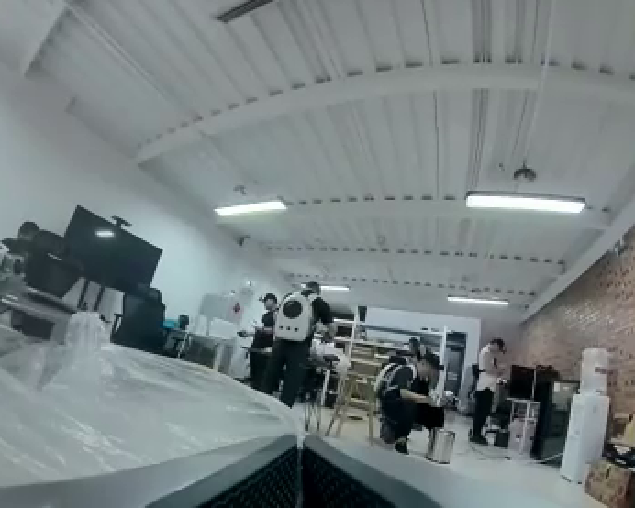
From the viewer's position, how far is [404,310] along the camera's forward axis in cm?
567.7

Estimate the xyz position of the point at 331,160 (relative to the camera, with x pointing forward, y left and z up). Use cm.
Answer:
(319.7, -16.0, 108.0)

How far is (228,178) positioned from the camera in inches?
150.42

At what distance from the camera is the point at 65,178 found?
8.377ft

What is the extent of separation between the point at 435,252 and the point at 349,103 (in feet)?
9.816

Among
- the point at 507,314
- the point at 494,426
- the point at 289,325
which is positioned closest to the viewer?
the point at 289,325

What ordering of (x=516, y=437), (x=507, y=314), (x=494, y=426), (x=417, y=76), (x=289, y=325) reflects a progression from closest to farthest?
(x=417, y=76) < (x=289, y=325) < (x=516, y=437) < (x=494, y=426) < (x=507, y=314)

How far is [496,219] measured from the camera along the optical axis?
3.321m

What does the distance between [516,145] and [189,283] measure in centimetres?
469.1

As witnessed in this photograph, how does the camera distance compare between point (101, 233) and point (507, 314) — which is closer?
point (101, 233)

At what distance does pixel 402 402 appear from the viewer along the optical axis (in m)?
2.514

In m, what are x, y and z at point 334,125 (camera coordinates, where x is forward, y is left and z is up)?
(2.744, -0.178, 1.293)

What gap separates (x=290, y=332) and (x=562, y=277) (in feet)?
14.190

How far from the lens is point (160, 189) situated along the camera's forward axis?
384.2 centimetres

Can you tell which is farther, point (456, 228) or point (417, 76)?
point (456, 228)

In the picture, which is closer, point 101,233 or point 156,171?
point 101,233

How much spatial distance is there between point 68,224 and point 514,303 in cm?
717.3

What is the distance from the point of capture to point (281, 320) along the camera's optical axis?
2.449 metres

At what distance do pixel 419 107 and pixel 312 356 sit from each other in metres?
2.486

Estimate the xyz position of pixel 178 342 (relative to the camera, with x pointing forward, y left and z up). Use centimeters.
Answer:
(356.7, 200.7, -122.0)

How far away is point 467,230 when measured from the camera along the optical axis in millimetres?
3765

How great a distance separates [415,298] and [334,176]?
3.343 meters

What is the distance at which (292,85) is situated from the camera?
2396 millimetres
